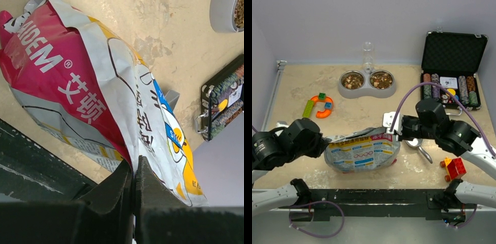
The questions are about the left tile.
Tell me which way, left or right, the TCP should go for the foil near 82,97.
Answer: left
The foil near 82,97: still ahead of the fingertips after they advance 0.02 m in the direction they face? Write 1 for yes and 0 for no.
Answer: 1
